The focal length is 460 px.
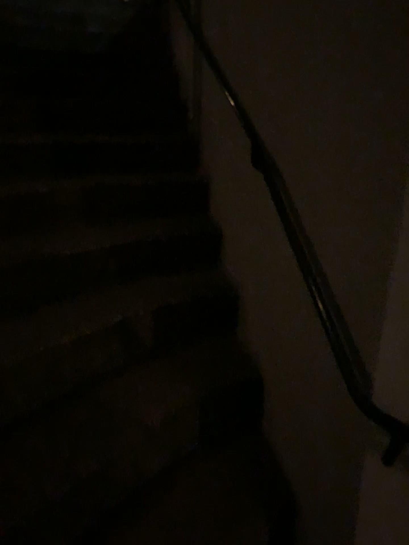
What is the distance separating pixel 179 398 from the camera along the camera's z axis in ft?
4.74

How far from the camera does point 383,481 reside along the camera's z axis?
3.00ft

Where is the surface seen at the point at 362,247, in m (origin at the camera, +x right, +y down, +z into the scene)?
(0.31, -0.04, 0.89)

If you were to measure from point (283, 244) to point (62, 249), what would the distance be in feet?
2.80

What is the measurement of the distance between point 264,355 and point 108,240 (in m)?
0.80

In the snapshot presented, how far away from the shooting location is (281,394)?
141cm

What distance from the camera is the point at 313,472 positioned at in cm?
118

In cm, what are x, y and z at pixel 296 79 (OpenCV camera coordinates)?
(24, -48, 117)

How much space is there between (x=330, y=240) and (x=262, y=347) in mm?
608

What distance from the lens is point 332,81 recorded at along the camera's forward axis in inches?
38.8

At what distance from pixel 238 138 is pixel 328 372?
41.6 inches

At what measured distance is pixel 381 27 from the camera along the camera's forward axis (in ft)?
2.66

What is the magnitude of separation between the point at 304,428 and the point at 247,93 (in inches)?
43.3

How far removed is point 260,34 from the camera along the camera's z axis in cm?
144

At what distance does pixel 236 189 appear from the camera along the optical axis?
5.94ft

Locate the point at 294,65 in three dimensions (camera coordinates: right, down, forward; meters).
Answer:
(0.23, -0.52, 1.18)

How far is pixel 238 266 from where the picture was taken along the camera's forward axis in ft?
5.84
